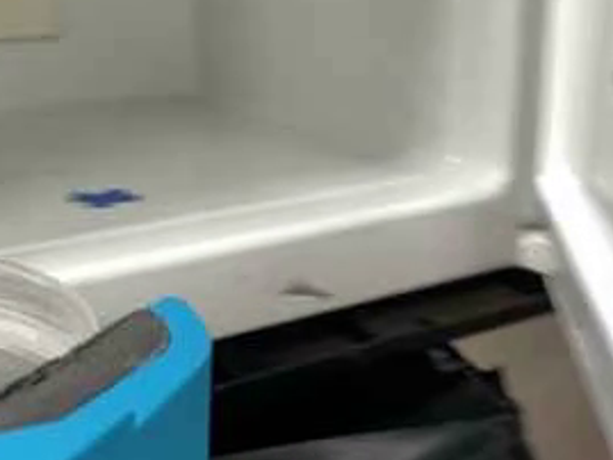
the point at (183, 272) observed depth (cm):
33.7
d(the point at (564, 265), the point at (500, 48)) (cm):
9.9
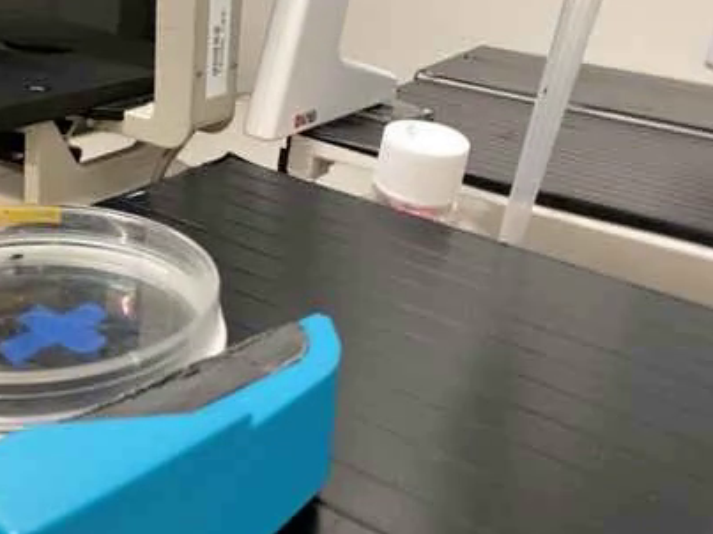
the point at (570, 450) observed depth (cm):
20.2
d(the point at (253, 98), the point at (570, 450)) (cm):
24.0
